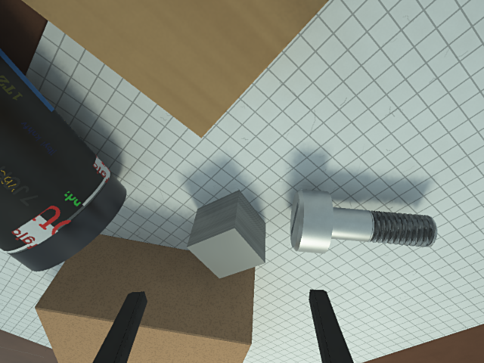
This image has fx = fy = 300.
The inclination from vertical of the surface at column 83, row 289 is 0°.
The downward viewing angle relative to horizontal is 53°.
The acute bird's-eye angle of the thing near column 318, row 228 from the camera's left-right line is 3°.
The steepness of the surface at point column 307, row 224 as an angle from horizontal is 37°.
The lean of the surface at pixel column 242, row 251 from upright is 90°.
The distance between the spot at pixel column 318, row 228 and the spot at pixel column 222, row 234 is 5.4 cm.
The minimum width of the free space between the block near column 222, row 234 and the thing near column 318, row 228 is 1.7 cm.
